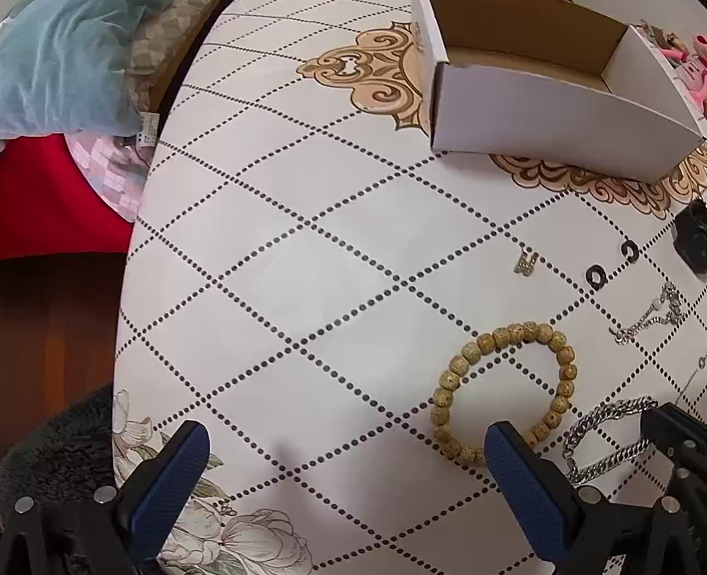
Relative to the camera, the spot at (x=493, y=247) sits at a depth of 0.168 m.
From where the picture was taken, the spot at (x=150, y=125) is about 0.307 m away.
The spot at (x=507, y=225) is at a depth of 0.171 m.
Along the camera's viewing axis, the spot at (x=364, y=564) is 0.133 m out.
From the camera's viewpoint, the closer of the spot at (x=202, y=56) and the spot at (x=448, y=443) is the spot at (x=448, y=443).
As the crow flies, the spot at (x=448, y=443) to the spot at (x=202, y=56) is 0.371 m.
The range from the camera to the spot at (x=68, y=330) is 0.696 m.
